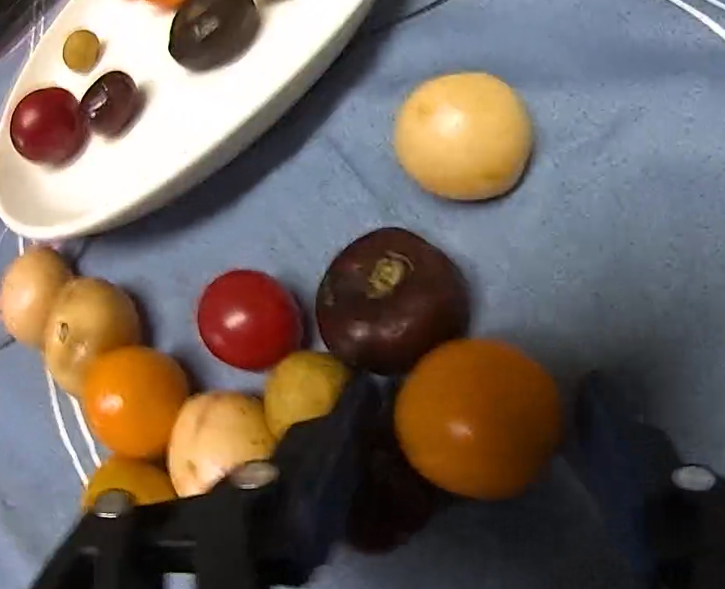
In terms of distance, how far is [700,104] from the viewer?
0.125 m

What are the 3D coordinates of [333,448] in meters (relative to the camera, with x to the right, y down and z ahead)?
(-0.006, 0.029, 0.093)

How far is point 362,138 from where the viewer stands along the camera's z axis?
0.167 meters

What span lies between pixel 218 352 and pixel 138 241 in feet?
0.279

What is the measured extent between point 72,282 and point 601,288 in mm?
183

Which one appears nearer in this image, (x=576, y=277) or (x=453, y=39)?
(x=576, y=277)

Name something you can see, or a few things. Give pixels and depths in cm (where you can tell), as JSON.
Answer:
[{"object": "white oval plate", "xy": [343, 6]}, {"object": "pale round fruit", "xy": [462, 136], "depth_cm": 12.6}, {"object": "orange tomato", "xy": [478, 417], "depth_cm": 9.9}, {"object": "big dark purple tomato", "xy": [391, 298], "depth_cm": 12.4}]

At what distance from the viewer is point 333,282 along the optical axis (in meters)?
0.133

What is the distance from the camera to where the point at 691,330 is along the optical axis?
112 millimetres

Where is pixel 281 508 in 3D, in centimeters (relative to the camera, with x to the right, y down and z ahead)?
(-1.5, 3.5, 7.8)

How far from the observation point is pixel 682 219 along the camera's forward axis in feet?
0.393

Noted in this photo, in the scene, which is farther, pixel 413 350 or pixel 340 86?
pixel 340 86

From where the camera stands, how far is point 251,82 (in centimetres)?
19.3

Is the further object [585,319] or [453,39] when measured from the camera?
[453,39]

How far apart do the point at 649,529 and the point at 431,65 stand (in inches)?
6.33

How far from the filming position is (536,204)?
138 millimetres

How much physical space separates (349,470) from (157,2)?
264 millimetres

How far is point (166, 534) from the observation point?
7.6cm
